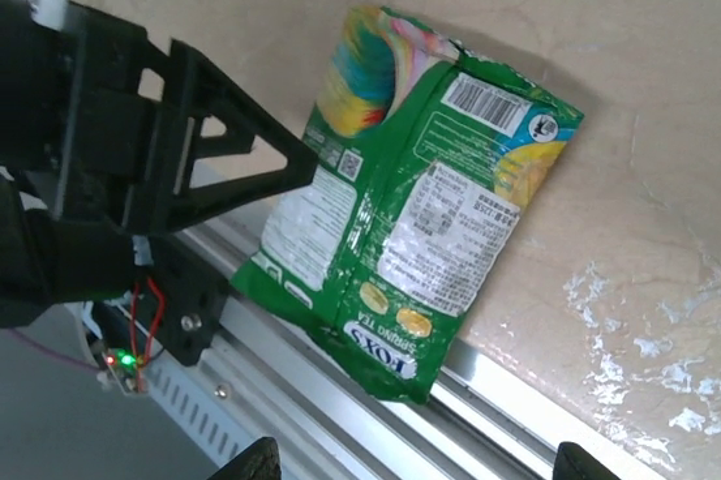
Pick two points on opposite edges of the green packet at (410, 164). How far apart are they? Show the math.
True size ≈ 15.8 cm
Edge pixels: (314, 340), (472, 53)
Size in the image = sqrt((472 - 314)^2 + (340 - 53)^2) = 328 px
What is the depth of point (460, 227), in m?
0.23
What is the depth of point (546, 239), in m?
0.23
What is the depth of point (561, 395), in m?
0.23
